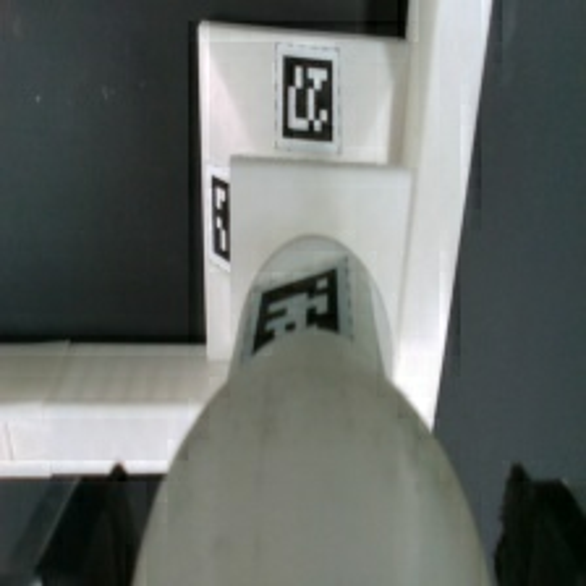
Find how much deeper pixel (498, 370) is than pixel (213, 202) in this image. Give it in centimetres. A rough figure will do. Say it as you would aloud. -> Five centimetres.
Looking at this photo, is pixel (563, 385) or pixel (466, 61) farther from where the picture was taken? -> Pixel (563, 385).
How far into the scene is pixel (160, 283), counting from the camera in centimetres? A rough figure will do. Say it as you would aloud. -> Nineteen centimetres.
Where along the depth axis is pixel (24, 378), counting from the camera in centimetres? A rough figure will do. Say it as you would aloud. -> Eighteen centimetres.
I want to know how far pixel (137, 351) is from the camera. Give it in centimetres. A rough figure will do. Say it as you would aloud. -> Nineteen centimetres.
Measure how far pixel (213, 202) and pixel (498, 370) are from each other. Give it in centimetres. A rough figure will do. Say it as you would aloud. -> Sixteen centimetres.
distance pixel (563, 385) and pixel (137, 351)
Give it in centimetres. A rough figure will do. Say it as you would aloud. -> Twenty-two centimetres.
